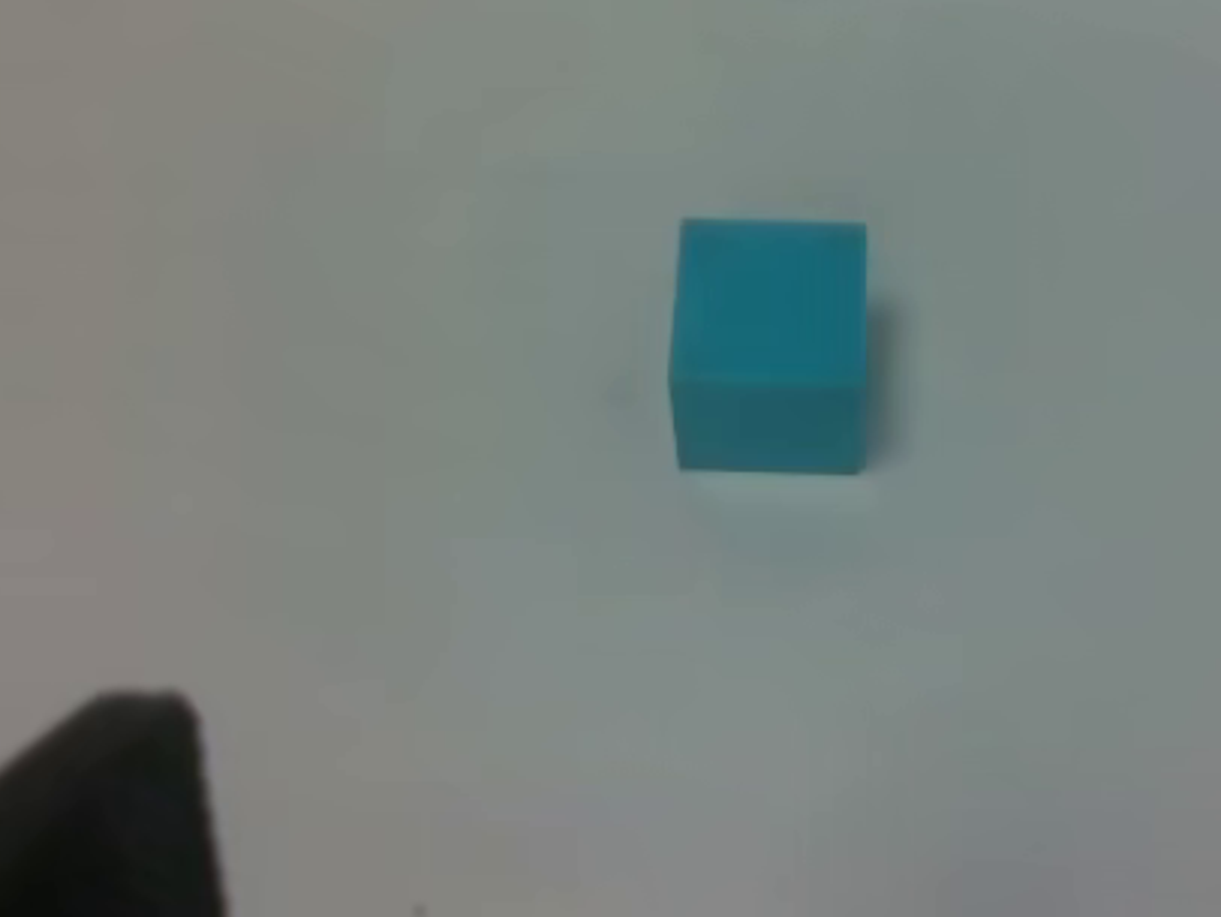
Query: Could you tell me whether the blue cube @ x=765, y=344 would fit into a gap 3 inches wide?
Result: yes
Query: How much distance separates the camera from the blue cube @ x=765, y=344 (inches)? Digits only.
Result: 14.8
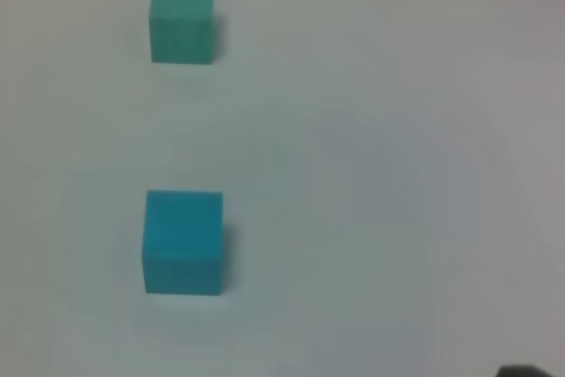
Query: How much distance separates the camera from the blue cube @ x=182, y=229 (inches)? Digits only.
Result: 14.9
